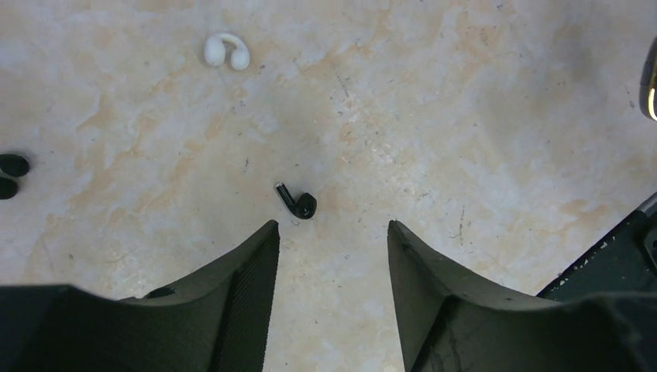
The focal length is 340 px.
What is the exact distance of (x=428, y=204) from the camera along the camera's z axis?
258mm

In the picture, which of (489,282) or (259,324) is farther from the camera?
(259,324)

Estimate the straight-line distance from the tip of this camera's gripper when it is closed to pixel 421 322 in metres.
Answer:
0.065

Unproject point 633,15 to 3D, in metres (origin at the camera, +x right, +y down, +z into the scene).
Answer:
(0.259, -0.147, 0.287)

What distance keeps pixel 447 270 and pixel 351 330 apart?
0.184m

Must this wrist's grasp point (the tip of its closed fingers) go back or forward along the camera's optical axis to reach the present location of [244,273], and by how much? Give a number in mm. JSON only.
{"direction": "back", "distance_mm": 61}

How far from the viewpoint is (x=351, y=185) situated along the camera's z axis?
0.243m

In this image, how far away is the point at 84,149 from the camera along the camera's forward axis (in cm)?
20.3

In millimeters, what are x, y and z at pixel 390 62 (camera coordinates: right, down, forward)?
(41, -90, 242)

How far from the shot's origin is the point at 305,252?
239 mm

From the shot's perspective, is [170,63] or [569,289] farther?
[569,289]

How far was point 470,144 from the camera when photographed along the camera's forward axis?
26.2 cm

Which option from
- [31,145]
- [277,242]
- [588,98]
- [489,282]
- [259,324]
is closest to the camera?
[489,282]

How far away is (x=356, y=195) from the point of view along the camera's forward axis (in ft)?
0.801

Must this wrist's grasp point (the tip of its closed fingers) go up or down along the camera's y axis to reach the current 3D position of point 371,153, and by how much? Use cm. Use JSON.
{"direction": "up", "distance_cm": 4.3}

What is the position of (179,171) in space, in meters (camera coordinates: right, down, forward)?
(-0.100, -0.009, 0.216)

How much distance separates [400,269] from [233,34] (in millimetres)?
184

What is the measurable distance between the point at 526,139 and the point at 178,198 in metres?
0.269

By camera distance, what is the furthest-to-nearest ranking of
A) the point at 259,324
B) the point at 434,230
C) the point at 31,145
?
the point at 434,230 > the point at 31,145 > the point at 259,324

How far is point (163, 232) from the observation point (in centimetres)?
21.7

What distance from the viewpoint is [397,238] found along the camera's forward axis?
0.125m

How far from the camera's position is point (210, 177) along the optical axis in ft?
0.725

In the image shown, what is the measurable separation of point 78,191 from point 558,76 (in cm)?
36.3

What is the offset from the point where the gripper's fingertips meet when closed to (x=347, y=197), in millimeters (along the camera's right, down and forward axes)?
(10, -11, 94)

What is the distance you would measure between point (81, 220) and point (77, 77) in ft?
0.286

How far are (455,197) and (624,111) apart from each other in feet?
0.594

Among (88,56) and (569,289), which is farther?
(569,289)
